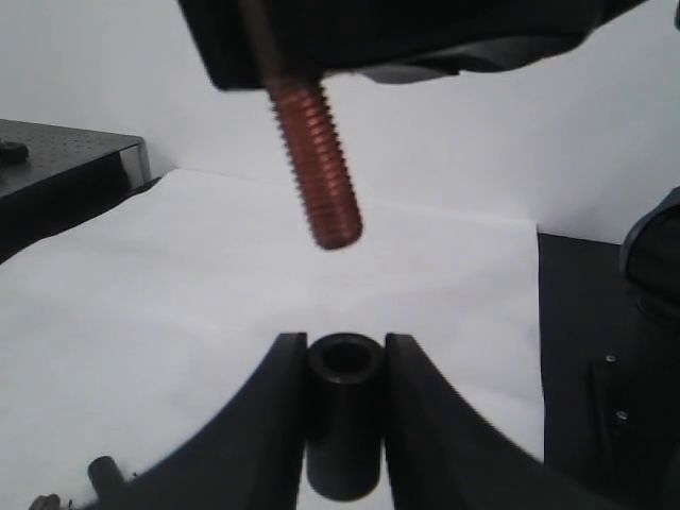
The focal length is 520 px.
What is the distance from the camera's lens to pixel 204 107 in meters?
0.79

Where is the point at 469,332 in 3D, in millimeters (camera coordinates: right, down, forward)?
(124, 96, 507)

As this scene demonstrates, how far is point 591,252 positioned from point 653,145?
0.477 ft

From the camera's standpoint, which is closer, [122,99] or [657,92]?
[657,92]

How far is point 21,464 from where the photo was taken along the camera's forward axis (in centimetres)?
37.4

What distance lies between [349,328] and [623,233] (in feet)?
1.34

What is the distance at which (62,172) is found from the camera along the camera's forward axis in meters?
0.71

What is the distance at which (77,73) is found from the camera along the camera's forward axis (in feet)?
2.74

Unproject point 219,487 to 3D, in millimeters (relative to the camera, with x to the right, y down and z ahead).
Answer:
(-14, 30, 63)

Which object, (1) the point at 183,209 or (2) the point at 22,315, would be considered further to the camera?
(1) the point at 183,209

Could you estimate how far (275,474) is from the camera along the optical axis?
0.237 ft

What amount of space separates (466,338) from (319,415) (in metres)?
0.42

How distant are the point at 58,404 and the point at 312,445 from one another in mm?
399

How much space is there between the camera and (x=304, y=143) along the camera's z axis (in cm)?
9.1

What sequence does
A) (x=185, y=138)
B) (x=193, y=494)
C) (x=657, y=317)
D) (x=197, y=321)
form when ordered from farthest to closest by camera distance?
(x=185, y=138)
(x=197, y=321)
(x=657, y=317)
(x=193, y=494)

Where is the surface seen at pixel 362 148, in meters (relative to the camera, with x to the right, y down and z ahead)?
(0.031, -0.119, 0.740)

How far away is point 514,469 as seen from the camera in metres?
0.07

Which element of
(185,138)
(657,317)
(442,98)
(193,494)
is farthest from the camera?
(185,138)

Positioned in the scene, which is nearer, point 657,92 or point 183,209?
point 657,92

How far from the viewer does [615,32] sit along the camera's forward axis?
1.934ft

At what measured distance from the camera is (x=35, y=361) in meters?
0.48

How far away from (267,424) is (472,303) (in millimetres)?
495

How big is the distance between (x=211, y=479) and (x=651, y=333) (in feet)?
1.27
